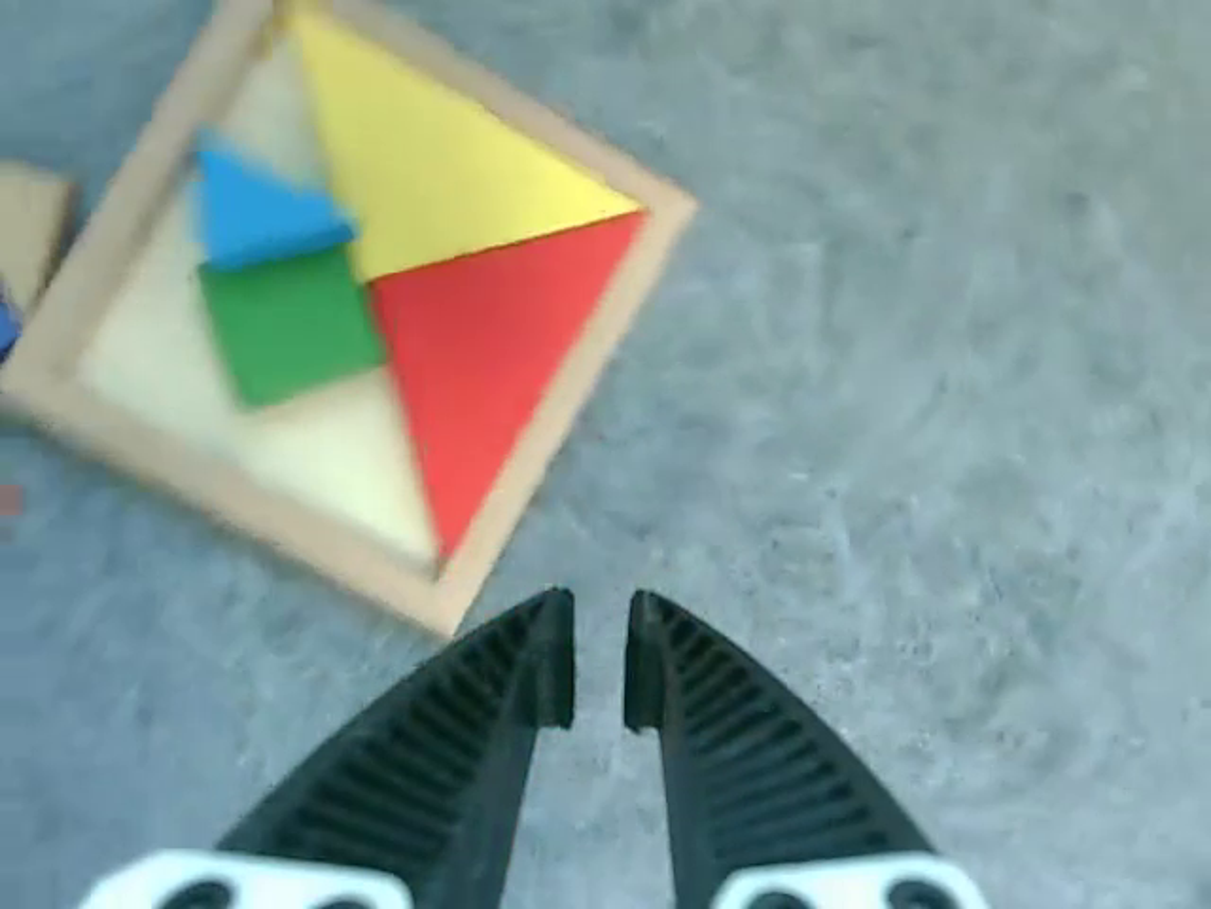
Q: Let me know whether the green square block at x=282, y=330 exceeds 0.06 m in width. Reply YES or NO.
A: NO.
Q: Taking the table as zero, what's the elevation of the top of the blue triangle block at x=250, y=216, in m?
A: Approx. 0.019 m.
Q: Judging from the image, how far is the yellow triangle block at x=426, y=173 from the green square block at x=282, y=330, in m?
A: Approx. 0.050 m.
